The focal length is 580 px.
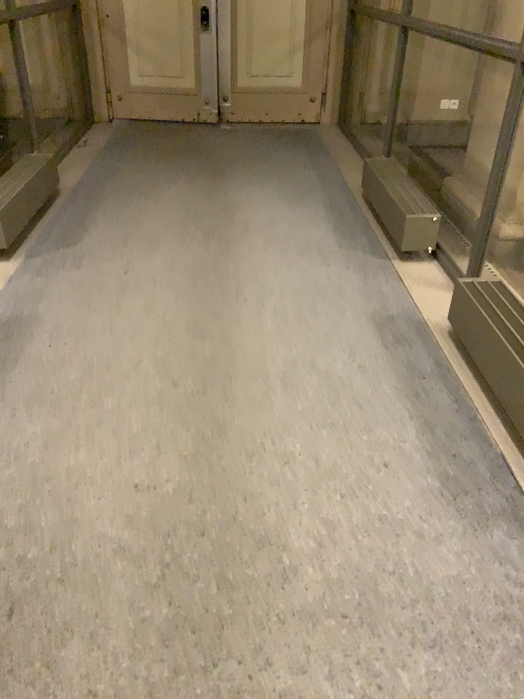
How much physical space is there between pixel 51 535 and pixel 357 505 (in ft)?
3.05

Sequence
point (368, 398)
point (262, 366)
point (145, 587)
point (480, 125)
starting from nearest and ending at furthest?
point (145, 587)
point (368, 398)
point (262, 366)
point (480, 125)

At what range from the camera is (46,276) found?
10.3 ft

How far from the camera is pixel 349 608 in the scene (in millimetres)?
1523

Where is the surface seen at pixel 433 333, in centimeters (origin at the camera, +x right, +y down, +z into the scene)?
(81, -4, 271)

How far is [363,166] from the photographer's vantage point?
15.5 ft

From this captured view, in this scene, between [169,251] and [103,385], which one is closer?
[103,385]

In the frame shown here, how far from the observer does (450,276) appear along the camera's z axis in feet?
10.6

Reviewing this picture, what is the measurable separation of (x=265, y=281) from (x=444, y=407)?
1.27m

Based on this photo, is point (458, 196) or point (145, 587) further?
point (458, 196)

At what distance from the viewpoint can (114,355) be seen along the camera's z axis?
250cm

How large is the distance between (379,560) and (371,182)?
2996mm

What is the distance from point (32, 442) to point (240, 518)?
0.81 meters

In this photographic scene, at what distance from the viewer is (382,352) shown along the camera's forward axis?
8.41 feet

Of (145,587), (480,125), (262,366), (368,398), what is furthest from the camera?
(480,125)

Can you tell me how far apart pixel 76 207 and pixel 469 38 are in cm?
264

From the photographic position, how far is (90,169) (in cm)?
471

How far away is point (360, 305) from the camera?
2.92 meters

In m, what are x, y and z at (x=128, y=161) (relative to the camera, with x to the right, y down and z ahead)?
(-1.13, -1.55, 4.95)

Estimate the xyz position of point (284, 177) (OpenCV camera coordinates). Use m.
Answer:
(0.19, -1.34, 4.73)

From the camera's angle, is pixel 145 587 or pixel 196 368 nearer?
pixel 145 587

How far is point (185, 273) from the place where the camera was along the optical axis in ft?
10.5

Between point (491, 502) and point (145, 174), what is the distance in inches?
148
